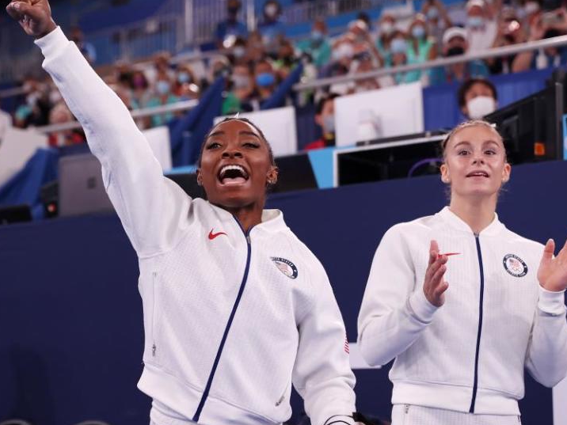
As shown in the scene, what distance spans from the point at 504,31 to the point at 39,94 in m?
6.70

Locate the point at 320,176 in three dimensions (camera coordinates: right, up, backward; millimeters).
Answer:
(235, 228, -5179)

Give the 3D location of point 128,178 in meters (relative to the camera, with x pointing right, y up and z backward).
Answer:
(-0.40, 0.09, -2.11)

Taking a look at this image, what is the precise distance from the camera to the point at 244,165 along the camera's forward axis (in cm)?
232

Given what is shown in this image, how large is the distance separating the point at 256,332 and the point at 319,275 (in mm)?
307

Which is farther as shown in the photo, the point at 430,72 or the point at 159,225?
the point at 430,72

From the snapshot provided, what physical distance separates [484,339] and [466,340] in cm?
6

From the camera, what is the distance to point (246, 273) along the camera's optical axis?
7.10ft

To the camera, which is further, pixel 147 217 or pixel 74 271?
pixel 74 271

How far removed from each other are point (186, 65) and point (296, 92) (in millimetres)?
2340

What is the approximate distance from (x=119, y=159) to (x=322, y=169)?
10.4 feet

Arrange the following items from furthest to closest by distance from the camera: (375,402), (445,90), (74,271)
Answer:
(445,90) → (74,271) → (375,402)

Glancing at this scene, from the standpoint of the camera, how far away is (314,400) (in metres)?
2.27

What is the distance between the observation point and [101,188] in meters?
4.99

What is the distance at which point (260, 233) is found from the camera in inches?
90.2

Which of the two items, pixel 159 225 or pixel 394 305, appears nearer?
pixel 159 225

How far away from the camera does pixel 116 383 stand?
14.5 ft

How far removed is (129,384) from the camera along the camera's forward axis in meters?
4.37

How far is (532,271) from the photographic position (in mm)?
2698

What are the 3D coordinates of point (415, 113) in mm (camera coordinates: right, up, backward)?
(867, 651, -5335)

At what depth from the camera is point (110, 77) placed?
37.2 feet

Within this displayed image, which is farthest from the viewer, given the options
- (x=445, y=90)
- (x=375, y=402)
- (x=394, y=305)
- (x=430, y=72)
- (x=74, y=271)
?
(x=430, y=72)

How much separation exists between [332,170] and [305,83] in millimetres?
2483
